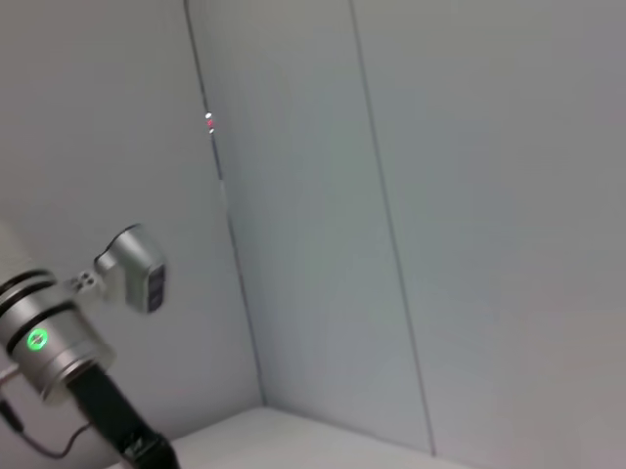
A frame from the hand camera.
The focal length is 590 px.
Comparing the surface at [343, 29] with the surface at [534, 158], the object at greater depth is the surface at [343, 29].
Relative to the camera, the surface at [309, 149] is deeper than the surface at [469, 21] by 24 centimetres.
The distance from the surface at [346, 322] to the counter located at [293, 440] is 18 centimetres.
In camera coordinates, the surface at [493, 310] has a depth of 53 centimetres.
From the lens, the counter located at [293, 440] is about 78 centimetres away.
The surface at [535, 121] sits 46 centimetres from the camera.
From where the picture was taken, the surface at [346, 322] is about 74 centimetres away.
